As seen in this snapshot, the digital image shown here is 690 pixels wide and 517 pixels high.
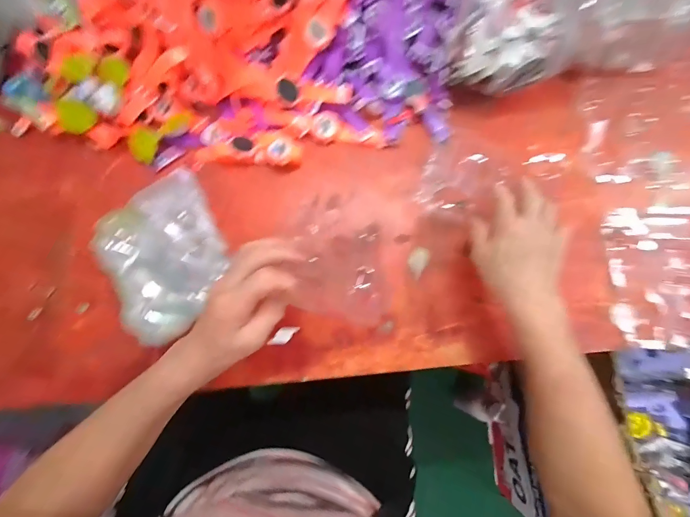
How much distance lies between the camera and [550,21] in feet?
1.303

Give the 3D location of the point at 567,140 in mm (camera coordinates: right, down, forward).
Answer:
(306, -163, 443)

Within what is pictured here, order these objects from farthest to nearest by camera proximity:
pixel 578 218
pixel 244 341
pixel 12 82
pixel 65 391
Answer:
pixel 12 82 → pixel 578 218 → pixel 65 391 → pixel 244 341

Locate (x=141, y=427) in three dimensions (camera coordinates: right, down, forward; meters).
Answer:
(-0.179, 0.148, 0.281)

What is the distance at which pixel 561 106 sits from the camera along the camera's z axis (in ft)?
1.490

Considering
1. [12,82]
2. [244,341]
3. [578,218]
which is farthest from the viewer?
[12,82]

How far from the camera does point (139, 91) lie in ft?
1.434

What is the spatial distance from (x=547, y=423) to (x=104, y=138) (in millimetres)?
632

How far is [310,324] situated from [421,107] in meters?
0.338

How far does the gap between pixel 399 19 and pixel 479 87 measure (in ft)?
0.474

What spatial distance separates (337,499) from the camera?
36.0cm

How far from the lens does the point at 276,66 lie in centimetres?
43.8

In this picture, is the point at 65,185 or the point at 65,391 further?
the point at 65,185

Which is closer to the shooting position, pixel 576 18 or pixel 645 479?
pixel 576 18

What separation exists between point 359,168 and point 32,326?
17.97 inches

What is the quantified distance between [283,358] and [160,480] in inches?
10.82

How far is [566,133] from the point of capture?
446 millimetres

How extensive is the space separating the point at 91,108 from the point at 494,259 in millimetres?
544

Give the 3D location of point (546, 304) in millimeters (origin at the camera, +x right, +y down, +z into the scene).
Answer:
(195, 44, 311)

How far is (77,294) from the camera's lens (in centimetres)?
39.6

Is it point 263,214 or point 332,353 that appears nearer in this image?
point 332,353

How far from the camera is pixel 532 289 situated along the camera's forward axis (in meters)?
0.314

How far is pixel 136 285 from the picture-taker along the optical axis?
1.185 feet
